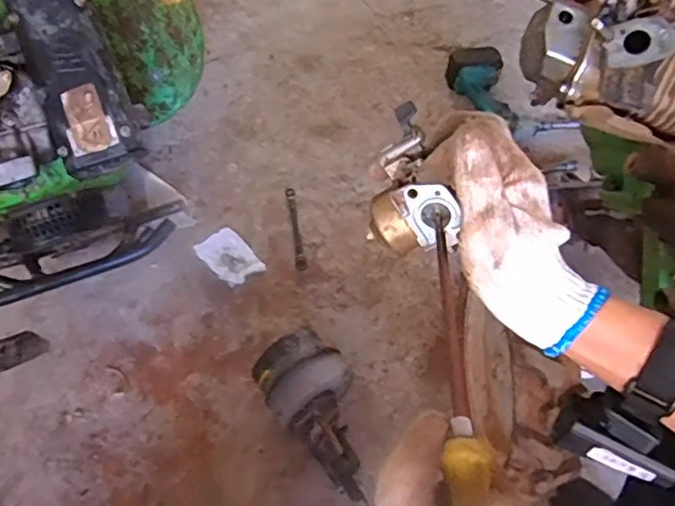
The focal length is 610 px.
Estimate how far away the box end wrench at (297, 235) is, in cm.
116.2
